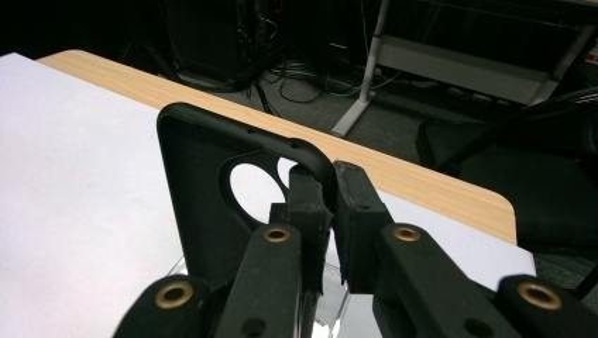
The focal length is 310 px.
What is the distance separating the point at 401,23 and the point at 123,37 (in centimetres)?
133.0

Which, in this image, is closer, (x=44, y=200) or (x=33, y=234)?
(x=33, y=234)

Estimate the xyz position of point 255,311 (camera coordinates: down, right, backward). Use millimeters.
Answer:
(23, -7, -50)

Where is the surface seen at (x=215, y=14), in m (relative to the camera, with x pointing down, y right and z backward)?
(-0.739, -0.400, -1.464)

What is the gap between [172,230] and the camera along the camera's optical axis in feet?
0.932

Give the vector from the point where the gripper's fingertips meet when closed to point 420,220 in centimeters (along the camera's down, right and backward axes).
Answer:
(4.6, 11.5, -19.8)

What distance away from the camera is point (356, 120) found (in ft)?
5.216

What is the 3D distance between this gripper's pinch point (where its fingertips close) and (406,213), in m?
0.231

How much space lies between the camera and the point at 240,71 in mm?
1684

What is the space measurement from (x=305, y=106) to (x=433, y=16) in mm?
745

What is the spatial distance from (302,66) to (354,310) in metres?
1.942

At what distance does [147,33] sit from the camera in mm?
1450

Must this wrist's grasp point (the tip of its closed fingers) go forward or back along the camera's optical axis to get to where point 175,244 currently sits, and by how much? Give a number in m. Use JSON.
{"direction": "forward", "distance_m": 0.161}

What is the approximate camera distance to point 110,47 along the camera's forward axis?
146.6cm

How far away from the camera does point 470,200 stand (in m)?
0.364

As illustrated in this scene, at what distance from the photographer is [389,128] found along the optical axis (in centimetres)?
157.3

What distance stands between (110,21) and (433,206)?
5.349 feet

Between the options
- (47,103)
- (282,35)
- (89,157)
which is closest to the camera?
(89,157)

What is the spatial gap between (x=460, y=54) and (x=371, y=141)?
548 millimetres

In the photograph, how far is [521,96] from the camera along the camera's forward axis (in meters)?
1.366

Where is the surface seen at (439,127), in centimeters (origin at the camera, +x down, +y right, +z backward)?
(-11.5, 39.4, -85.5)

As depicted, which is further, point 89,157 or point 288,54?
point 288,54

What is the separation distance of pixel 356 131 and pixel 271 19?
3.019 feet

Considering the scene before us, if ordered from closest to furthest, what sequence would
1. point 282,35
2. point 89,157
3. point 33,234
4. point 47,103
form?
point 33,234
point 89,157
point 47,103
point 282,35

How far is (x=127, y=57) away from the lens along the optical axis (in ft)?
4.726

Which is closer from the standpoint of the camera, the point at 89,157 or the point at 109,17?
the point at 89,157

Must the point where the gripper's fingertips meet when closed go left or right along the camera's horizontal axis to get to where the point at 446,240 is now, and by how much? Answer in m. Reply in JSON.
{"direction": "right", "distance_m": 0.134}
